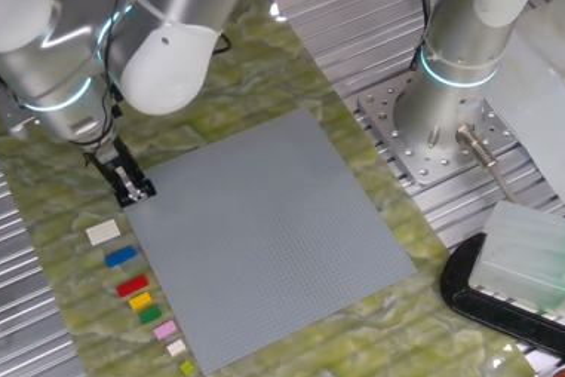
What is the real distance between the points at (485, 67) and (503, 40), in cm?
4.9
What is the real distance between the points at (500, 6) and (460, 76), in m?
0.15
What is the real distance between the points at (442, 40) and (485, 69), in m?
0.09
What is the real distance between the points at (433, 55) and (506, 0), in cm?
15.8
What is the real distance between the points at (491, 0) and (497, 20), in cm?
5.0
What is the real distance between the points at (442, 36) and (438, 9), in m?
0.04
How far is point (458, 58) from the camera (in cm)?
103.2
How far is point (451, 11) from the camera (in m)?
0.98
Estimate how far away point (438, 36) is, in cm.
103.1
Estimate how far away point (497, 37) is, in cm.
99.9
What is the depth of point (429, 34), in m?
1.06
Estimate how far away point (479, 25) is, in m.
0.97
